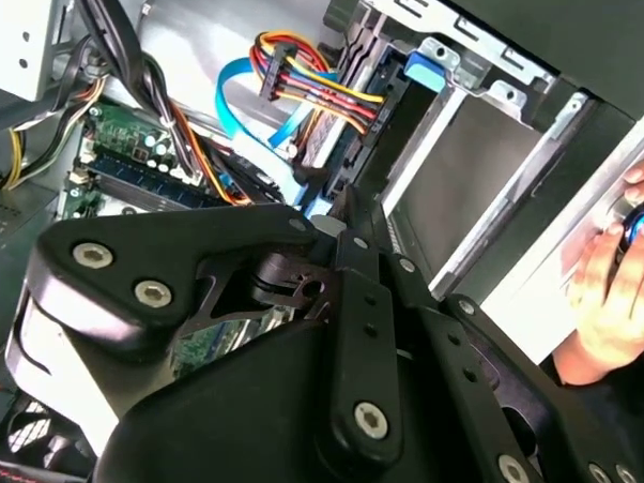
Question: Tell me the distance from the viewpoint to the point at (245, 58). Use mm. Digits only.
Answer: 187

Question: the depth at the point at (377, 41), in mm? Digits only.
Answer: 197

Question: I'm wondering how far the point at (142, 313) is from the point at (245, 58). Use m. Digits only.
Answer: 0.152

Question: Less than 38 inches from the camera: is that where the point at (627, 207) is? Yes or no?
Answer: Yes

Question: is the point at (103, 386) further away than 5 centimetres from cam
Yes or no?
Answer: Yes

